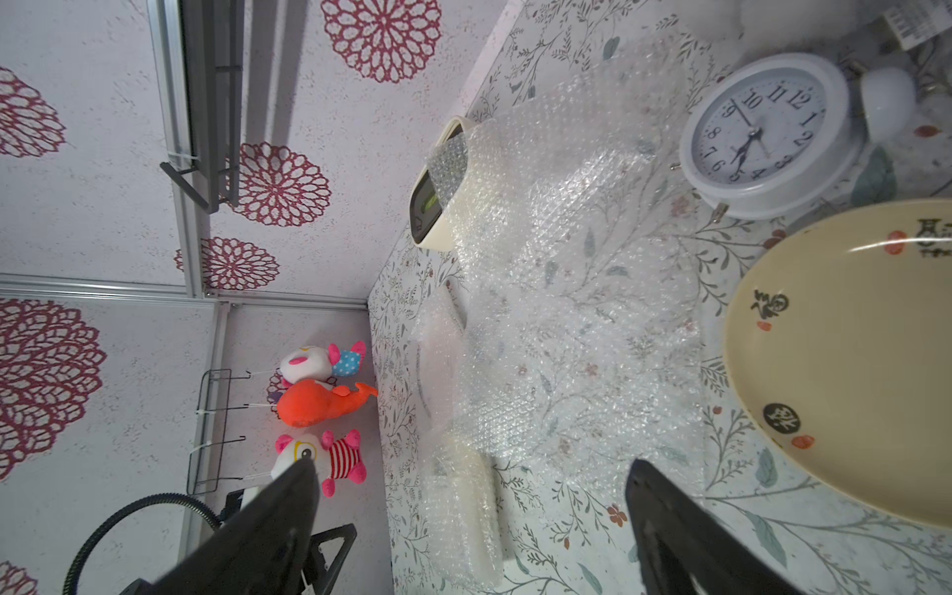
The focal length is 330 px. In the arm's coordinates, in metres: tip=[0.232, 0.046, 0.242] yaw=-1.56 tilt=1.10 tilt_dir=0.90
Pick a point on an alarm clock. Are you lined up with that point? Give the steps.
Alarm clock: pixel (771, 139)
Going straight down, the gripper lands at: (766, 401)
Error right in the image: about 0.025 m
Error up in the image: about 0.153 m
Image right, in the arm's axes = (cos(yaw), sin(yaw)) = (cos(-1.56), sin(-1.56)) = (0.011, -1.000)
Image up, in the arm's axes = (-sin(yaw), cos(yaw)) = (1.000, 0.011)
Move = error right * image right + error up * image up = 0.025 * (0.011, -1.000) + 0.153 * (1.000, 0.011) = (0.153, -0.023) m
Target = tip + move = (0.232, 0.046) + (0.153, -0.023) = (0.385, 0.023) m
Distance to move = sqrt(0.153^2 + (-0.023)^2) = 0.155 m
Lined up (within 0.02 m)? 0.155 >= 0.02, so no
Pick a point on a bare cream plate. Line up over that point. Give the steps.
Bare cream plate: pixel (838, 333)
Going straight down, the gripper lands at: (766, 401)
Error right in the image: about 0.036 m
Error up in the image: about 0.043 m
Image right, in the arm's axes = (cos(yaw), sin(yaw)) = (cos(-1.56), sin(-1.56)) = (0.011, -1.000)
Image up, in the arm's axes = (-sin(yaw), cos(yaw)) = (1.000, 0.011)
Move = error right * image right + error up * image up = 0.036 * (0.011, -1.000) + 0.043 * (1.000, 0.011) = (0.043, -0.036) m
Target = tip + move = (0.232, 0.046) + (0.043, -0.036) = (0.275, 0.010) m
Distance to move = sqrt(0.043^2 + (-0.036)^2) = 0.056 m
Lined up to begin with (within 0.02 m)? 0.056 >= 0.02, so no
